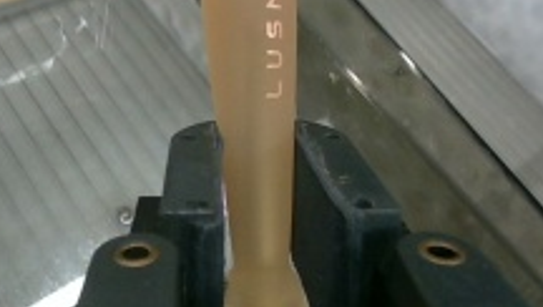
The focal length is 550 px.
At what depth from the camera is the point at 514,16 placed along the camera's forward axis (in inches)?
13.08

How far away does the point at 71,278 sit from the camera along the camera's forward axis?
0.203 m

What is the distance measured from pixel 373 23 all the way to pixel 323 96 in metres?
0.036

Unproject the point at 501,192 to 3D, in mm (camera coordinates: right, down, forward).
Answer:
(80, 13, 203)

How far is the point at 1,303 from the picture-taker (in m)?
0.190

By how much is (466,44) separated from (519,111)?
0.173 ft

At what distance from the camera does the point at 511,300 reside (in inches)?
2.54

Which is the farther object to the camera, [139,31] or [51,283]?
[139,31]

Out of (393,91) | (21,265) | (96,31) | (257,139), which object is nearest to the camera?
(257,139)

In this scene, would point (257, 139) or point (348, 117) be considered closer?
point (257, 139)

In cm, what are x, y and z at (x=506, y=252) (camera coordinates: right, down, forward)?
(7.4, 3.1, 18.4)

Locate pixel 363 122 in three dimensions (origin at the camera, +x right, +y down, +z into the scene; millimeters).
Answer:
(33, -12, 203)

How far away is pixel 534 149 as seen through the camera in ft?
1.065

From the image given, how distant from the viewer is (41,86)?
23.8 cm

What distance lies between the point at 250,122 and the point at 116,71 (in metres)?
0.179

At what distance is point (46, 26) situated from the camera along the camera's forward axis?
254 mm

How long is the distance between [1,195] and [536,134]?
11.37 inches

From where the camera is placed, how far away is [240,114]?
0.310ft

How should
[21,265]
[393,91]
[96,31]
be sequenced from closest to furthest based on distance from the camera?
[21,265] → [393,91] → [96,31]

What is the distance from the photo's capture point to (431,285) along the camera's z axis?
0.066 metres

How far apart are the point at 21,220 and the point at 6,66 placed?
77 millimetres

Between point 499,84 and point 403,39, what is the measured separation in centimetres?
6.3

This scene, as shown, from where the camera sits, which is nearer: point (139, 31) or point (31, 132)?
point (31, 132)
